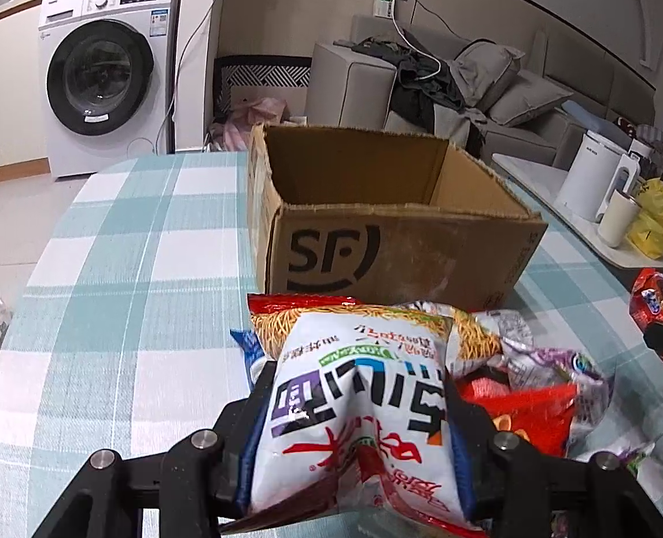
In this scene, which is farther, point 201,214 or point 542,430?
point 201,214

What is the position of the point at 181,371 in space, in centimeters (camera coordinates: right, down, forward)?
(-9.8, 6.6, 21.1)

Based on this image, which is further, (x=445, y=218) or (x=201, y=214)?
(x=201, y=214)

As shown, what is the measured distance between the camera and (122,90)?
1127 millimetres

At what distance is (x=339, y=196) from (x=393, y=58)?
112.5 cm

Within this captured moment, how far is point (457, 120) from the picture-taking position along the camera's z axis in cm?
125.9

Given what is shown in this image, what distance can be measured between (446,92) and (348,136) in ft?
3.977

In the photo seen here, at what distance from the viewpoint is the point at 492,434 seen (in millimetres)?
75

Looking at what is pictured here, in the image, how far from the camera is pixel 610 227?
660 mm

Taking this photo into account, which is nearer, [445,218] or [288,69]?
[445,218]

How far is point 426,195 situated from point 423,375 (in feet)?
1.022

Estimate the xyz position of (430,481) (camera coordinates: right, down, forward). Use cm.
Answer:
(2.2, 4.9, 6.9)

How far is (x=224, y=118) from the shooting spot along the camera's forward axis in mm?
1695

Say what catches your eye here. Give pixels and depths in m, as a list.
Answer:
- white kettle [591,183]: 0.729 m
- open cardboard box [394,229]: 0.203 m
- white snack bag [360,408]: 0.081 m
- washing machine [99,85]: 1.097 m

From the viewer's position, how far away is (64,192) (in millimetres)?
1178

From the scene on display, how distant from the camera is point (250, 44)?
1.581 metres

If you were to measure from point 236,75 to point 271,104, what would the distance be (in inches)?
10.09

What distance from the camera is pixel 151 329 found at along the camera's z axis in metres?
0.233
